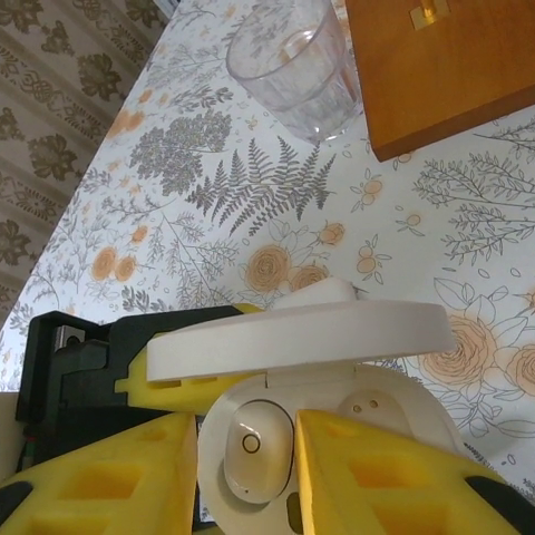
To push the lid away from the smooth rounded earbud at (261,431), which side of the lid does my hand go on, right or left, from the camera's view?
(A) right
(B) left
B
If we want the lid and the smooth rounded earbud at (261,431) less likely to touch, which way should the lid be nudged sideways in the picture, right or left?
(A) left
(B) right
B
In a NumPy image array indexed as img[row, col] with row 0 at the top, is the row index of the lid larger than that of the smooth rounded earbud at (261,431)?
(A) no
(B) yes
A
